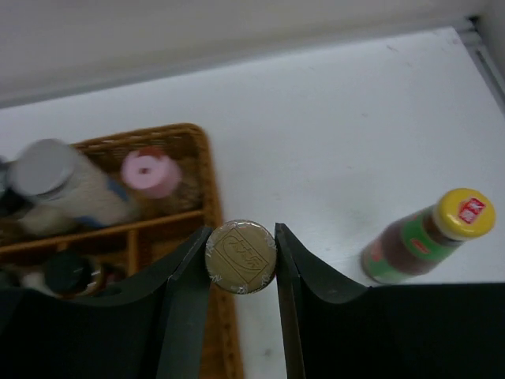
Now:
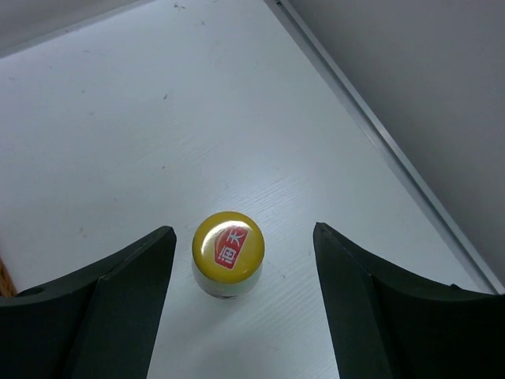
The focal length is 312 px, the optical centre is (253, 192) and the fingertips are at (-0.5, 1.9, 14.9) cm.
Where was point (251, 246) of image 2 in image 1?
[486, 215]
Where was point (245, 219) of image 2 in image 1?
[483, 197]
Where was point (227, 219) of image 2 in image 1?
[468, 194]
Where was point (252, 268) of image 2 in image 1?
[485, 229]
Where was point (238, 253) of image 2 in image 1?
[476, 216]
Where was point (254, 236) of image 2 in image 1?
[489, 209]
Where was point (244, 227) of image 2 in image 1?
[482, 202]
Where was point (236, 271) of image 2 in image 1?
[472, 227]
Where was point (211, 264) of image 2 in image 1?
[454, 217]
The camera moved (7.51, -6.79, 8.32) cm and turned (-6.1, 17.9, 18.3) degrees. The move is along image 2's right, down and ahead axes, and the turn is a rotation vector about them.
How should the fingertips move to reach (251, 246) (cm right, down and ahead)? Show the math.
Same point in image 1: (486, 215)
Lens distortion: small
With the camera's turn undone = (486, 215) rotated by (6.1, -17.9, -18.3) degrees = (353, 132)
Disparity in y = 132 - 246 = -114 px
Pixels from centre = 132 - 192 = -60 px
Depth = (focal length * move down - pixels from centre * move ahead) / disparity = (312 * (-6.79) - (-60) * 8.32) / (-114) = (-2118.48 - (-499.2)) / (-114) = -1619.28 / (-114) = 14.2 cm
Right of the camera = (x - centre x) * depth / focal length = (251 - 253) * 14.2 / 312 = -0.1 cm
Down from the camera = (y - centre y) * depth / focal length = (246 - 192) * 14.2 / 312 = 2.5 cm
From the fingertips = (right, down, depth) - fingertips = (-0.1, 2.5, 14.2) - (-0.5, 1.9, 14.9) = (0.4, 0.6, -0.7) cm
Between the fingers? yes
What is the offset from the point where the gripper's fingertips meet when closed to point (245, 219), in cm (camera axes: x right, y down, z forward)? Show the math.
Same point in image 1: (483, 197)
Lens distortion: small
With the camera's turn undone = (483, 197) rotated by (6.1, -17.9, -18.3) degrees = (348, 117)
Disparity in x = 348 - 245 = 103 px
Pixels from centre = 348 - 253 = 95 px
Depth = (focal length * move right - pixels from centre * move ahead) / disparity = (312 * 7.51 - 95 * 8.32) / 103 = (2343.12 - 790.4) / 103 = 1552.72 / 103 = 15.1 cm
Right of the camera = (x - centre x) * depth / focal length = (245 - 253) * 15.1 / 312 = -0.4 cm
Down from the camera = (y - centre y) * depth / focal length = (219 - 192) * 15.1 / 312 = 1.3 cm
From the fingertips = (right, down, depth) - fingertips = (-0.4, 1.3, 15.1) - (-0.5, 1.9, 14.9) = (0.1, -0.6, 0.2) cm
Between the fingers? maybe
